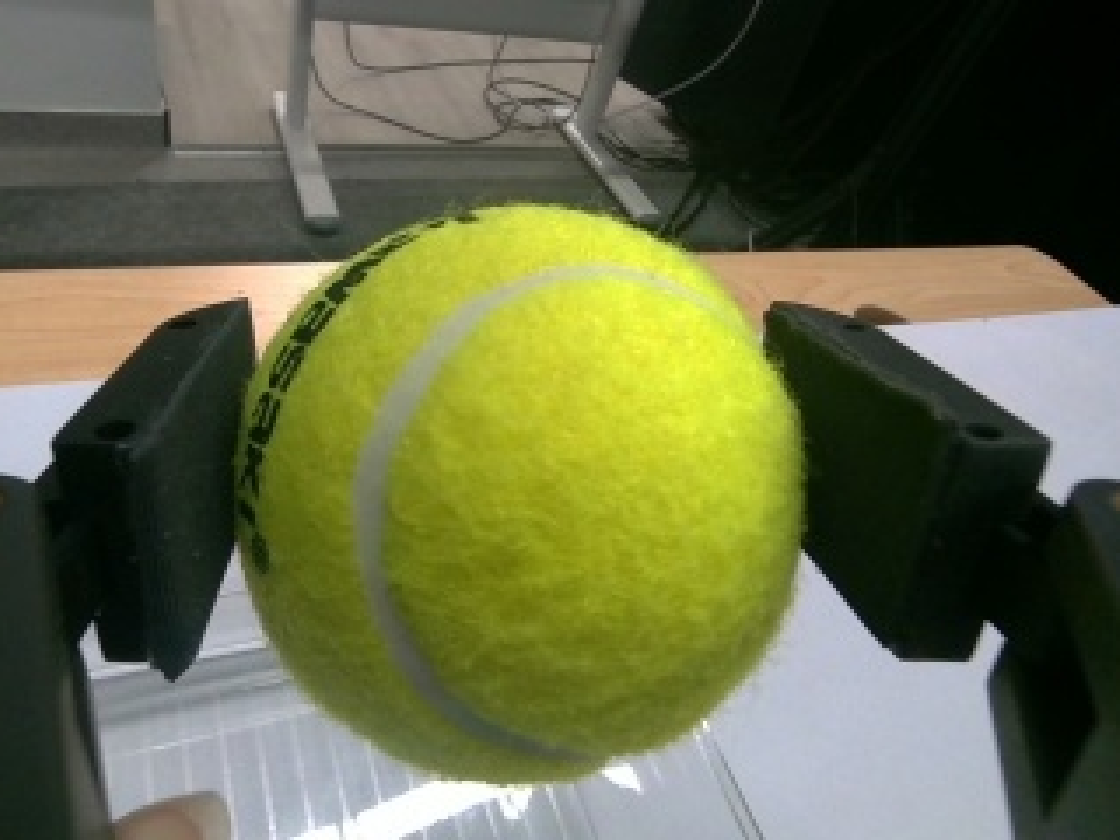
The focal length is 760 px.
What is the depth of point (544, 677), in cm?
6.2
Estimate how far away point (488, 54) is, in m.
2.395
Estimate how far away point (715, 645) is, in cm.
6.7
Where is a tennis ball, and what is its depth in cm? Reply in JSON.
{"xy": [523, 453], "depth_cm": 6.0}
